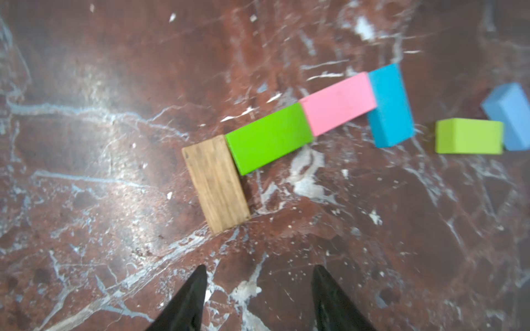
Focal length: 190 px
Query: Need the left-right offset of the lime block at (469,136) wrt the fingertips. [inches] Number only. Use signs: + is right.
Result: +7.7
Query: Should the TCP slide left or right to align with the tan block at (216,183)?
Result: left
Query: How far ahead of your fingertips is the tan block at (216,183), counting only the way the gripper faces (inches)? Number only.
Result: 1.8
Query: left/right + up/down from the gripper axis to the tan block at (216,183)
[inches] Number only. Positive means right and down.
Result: -1.2, -0.8
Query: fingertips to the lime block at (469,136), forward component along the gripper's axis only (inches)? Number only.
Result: 4.2
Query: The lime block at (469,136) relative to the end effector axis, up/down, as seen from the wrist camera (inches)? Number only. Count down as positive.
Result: -1.3
